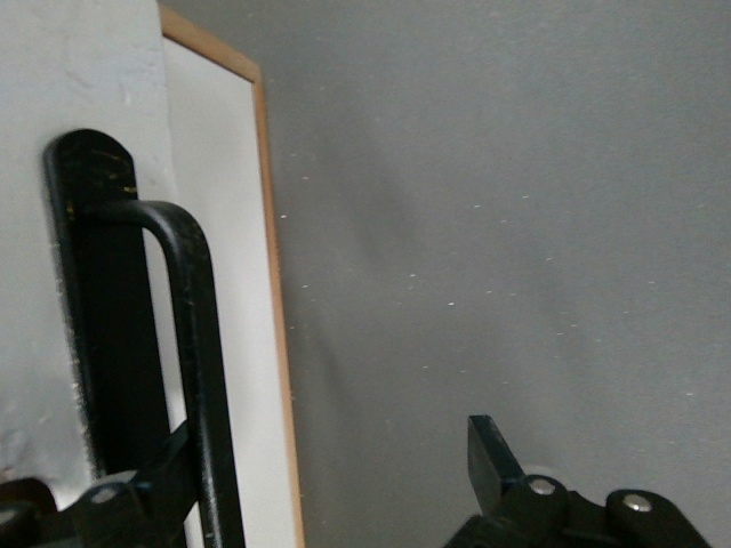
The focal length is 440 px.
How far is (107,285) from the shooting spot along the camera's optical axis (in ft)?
0.451

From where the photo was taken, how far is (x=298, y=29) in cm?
26.8

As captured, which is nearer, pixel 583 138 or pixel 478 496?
pixel 478 496

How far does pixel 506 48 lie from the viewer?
0.788 feet

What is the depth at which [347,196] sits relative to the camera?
0.906ft

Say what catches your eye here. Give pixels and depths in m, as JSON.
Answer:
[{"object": "black bar handle", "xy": [193, 343], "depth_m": 0.118}]

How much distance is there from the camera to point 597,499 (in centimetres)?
26.4

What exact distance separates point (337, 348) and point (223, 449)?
168mm

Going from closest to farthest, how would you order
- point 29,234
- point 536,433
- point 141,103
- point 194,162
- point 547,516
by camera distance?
point 547,516
point 29,234
point 141,103
point 194,162
point 536,433

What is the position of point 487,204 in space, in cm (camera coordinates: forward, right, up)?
(25.6, 6.8, 4.3)

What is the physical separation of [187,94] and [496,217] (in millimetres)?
172

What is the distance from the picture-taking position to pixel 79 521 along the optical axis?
9.7 centimetres

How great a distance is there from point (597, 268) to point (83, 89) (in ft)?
0.814

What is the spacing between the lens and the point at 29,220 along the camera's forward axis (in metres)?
0.123

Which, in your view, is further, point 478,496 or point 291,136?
point 291,136

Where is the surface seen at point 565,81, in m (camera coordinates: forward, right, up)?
(0.235, 0.105, 0.106)

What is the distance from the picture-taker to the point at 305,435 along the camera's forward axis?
1.017ft

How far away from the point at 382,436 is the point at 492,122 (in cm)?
20.8
